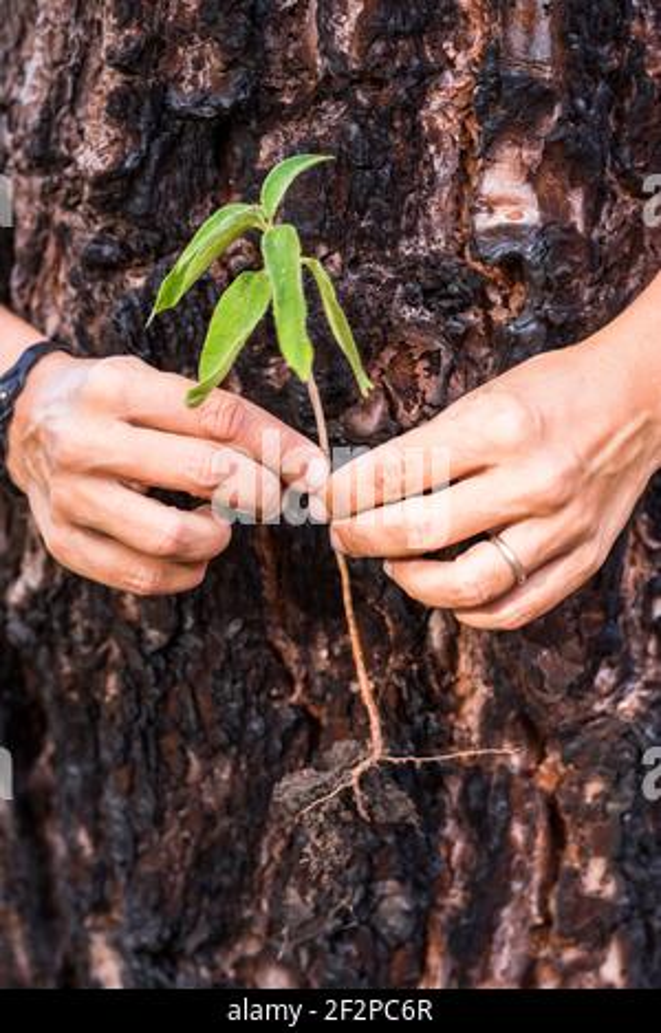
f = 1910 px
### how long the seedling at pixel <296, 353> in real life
approximately 22cm

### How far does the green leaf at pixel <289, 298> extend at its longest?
approximately 5cm

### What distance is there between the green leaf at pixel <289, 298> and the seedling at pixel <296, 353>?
approximately 2cm

